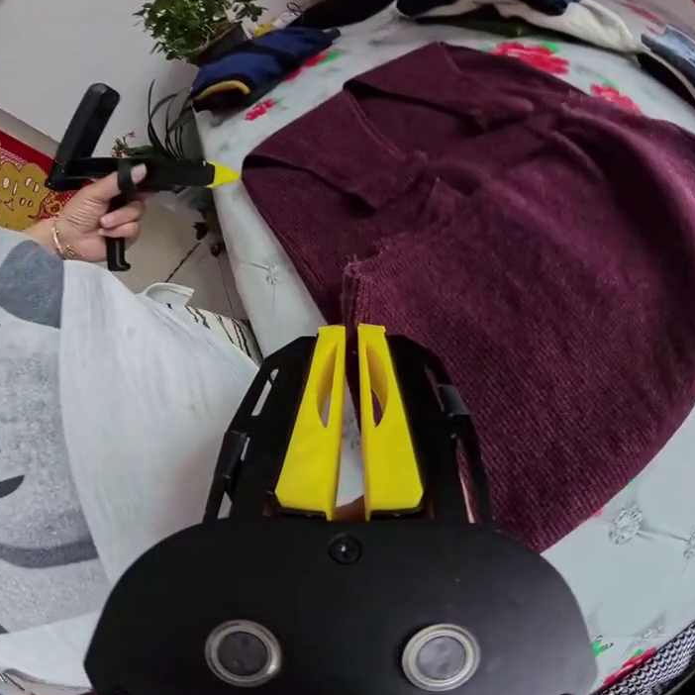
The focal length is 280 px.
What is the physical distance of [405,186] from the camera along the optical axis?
30.1 centimetres

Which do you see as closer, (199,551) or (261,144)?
(199,551)

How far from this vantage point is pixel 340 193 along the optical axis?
1.108 ft

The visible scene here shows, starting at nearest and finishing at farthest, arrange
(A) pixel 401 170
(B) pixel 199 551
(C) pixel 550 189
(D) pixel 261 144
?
1. (B) pixel 199 551
2. (C) pixel 550 189
3. (A) pixel 401 170
4. (D) pixel 261 144

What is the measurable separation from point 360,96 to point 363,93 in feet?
0.034

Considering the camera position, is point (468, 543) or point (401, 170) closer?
point (468, 543)

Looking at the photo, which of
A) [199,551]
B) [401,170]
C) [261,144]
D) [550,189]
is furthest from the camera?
[261,144]

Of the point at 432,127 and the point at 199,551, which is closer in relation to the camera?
the point at 199,551

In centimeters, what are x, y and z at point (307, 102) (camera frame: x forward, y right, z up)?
(46.3, -7.9, 53.4)

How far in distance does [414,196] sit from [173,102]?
145.9cm

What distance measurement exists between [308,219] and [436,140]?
0.682 feet

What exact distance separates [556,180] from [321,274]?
29.7cm

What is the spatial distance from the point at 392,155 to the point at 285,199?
16.8 centimetres

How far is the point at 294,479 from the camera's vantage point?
0.066 metres

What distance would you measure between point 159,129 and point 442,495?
1694 mm

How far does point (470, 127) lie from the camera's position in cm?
28.4

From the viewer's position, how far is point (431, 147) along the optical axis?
0.302 m

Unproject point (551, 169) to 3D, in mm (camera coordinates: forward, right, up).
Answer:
(228, 236, 195)

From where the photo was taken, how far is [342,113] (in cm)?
36.3

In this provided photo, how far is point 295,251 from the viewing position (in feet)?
1.143

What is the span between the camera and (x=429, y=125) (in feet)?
1.019

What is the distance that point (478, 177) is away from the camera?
0.848 ft

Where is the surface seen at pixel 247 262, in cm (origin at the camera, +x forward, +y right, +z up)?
(40.5, -15.6, 13.1)
